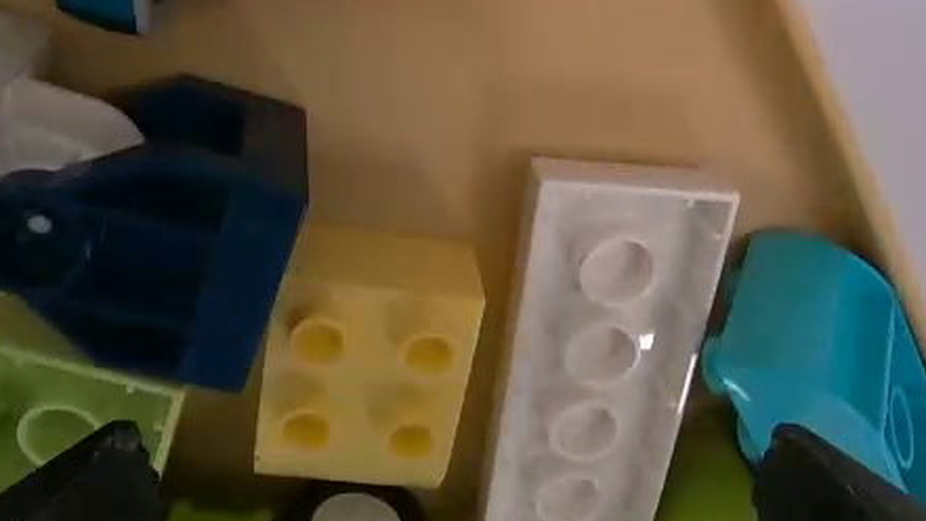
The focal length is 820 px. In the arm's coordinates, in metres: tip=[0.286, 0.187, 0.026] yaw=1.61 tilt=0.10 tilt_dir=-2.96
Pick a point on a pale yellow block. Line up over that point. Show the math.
Pale yellow block: at (368, 356)
Going straight down, the gripper lands at: (455, 316)
Gap right in the picture ≈ -0.013 m
Gap up in the picture ≈ -0.005 m
Picture right, in the arm's axes = (cos(yaw), sin(yaw)) = (cos(1.61), sin(1.61)) = (-0.039, 0.999)
Picture up, in the arm's axes = (-sin(yaw), cos(yaw)) = (-0.999, -0.039)
Move = gap right × picture right + gap up × picture up = -0.013 × (-0.039, 0.999) + (-0.005) × (-0.999, -0.039) = (0.006, -0.013) m
New position = tip + move = (0.286, 0.187) + (0.006, -0.013) = (0.292, 0.174) m
Distance to move = √(0.006² + (-0.013)²) = 0.014 m
Already lined up (within 0.02 m)? 0.014 < 0.02, so yes
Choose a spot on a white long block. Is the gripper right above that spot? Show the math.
White long block: at (599, 387)
Going straight down, the gripper lands at: (455, 316)
Gap right in the picture ≈ 0.026 m
Gap up in the picture ≈ -0.020 m
Picture right, in the arm's axes = (cos(yaw), sin(yaw)) = (cos(1.61), sin(1.61)) = (-0.039, 0.999)
Picture up, in the arm's axes = (-sin(yaw), cos(yaw)) = (-0.999, -0.039)
Move = gap right × picture right + gap up × picture up = 0.026 × (-0.039, 0.999) + (-0.020) × (-0.999, -0.039) = (0.019, 0.027) m
New position = tip + move = (0.286, 0.187) + (0.019, 0.027) = (0.305, 0.214) m
Distance to move = √(0.019² + 0.027²) = 0.033 m
Lined up (within 0.02 m)? 0.033 ≥ 0.02, so no
